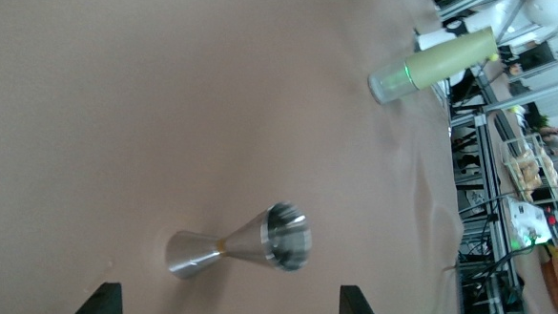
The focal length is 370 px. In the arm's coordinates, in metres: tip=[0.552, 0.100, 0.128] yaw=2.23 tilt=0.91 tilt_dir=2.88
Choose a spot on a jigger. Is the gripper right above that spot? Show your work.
Jigger: at (275, 240)
Spot straight below the gripper: (95, 300)
Error right in the picture: about 0.086 m
Error up in the picture: about 0.039 m
Picture right, in the arm's axes = (cos(yaw), sin(yaw)) = (cos(2.23), sin(2.23)) = (-0.612, 0.790)
Picture up, in the arm's axes = (-sin(yaw), cos(yaw)) = (-0.790, -0.612)
Move = error right * picture right + error up * picture up = 0.086 * (-0.612, 0.790) + 0.039 * (-0.790, -0.612) = (-0.083, 0.044) m
Target = tip + move = (0.552, 0.100) + (-0.083, 0.044) = (0.469, 0.144) m
Length of the move = sqrt((-0.083)^2 + 0.044^2) = 0.094 m
Lined up (within 0.02 m)? 0.094 >= 0.02, so no
